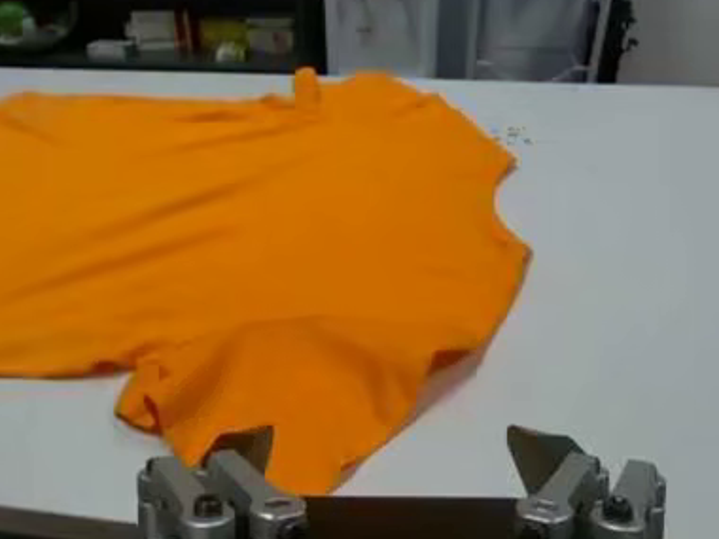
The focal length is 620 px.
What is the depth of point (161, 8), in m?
2.012
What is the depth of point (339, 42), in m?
1.686
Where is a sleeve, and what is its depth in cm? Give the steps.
Pixel: (263, 396)
Endpoints: (127, 386), (409, 414)
Size in pixels = √((409 − 127)² + (414 − 386)²) = 283 px
True size ≈ 15.3 cm
Distance = focal length × true size ÷ size in pixels = 620 × 15.3 ÷ 283 = 33.5 cm
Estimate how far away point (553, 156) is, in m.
0.566
